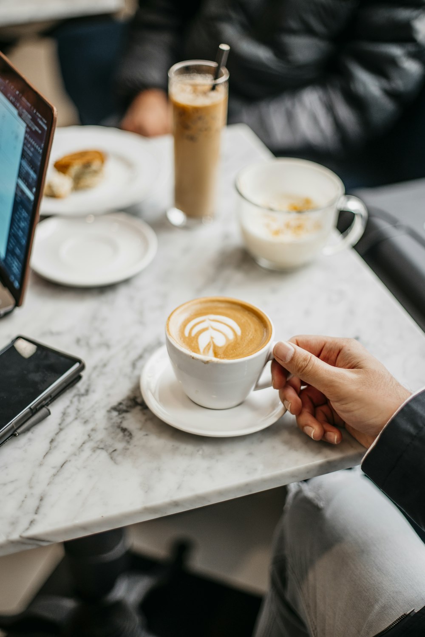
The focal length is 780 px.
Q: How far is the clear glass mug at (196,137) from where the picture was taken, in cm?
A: Roughly 81.2 cm.
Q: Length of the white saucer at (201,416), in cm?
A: 11.3 cm end to end.
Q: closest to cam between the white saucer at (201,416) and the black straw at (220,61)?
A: The white saucer is closest.
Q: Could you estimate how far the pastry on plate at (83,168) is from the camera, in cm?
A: Close to 89.0 cm.
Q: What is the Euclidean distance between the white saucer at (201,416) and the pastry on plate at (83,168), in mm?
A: They're about 382 mm apart.
